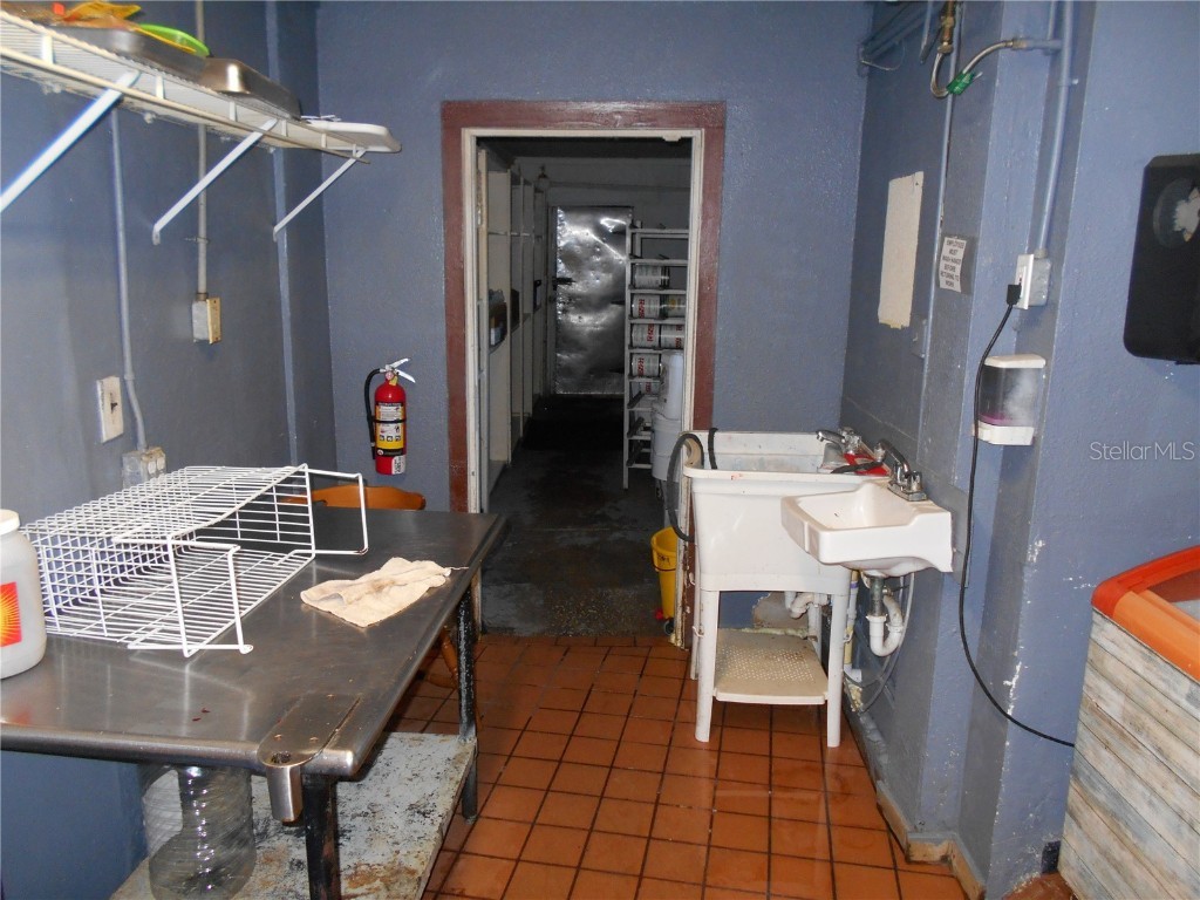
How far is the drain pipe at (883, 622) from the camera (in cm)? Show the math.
Edge pixels: (879, 577), (886, 657)
Actual span ≈ 20.6 cm
Apparent span = √((886 − 879)² + (657 − 577)²) = 80 px
Focal length ≈ 900 px
Distance = focal length × actual span / apparent span = 900 × 20.6 / 80 = 231.8 cm
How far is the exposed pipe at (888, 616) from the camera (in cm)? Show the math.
Edge pixels: (879, 583), (885, 657)
Actual span ≈ 18.9 cm
Apparent span = √((885 − 879)² + (657 − 583)²) = 74 px
Distance = focal length × actual span / apparent span = 900 × 18.9 / 74 = 229.9 cm
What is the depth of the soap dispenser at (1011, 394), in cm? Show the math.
Edge pixels: (1012, 354), (1012, 446)
Actual span ≈ 19.6 cm
Apparent span = 446 − 354 = 92 px
Distance = focal length × actual span / apparent span = 900 × 19.6 / 92 = 191.7 cm
